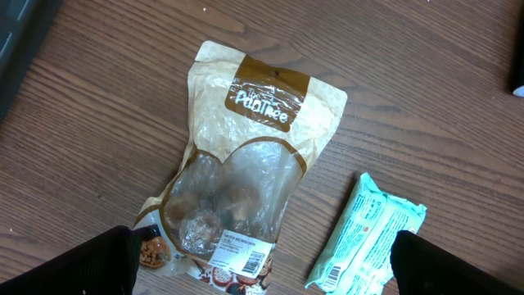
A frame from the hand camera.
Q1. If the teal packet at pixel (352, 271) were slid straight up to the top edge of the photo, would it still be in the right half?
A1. Yes

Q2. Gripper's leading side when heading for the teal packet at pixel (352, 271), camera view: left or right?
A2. Right

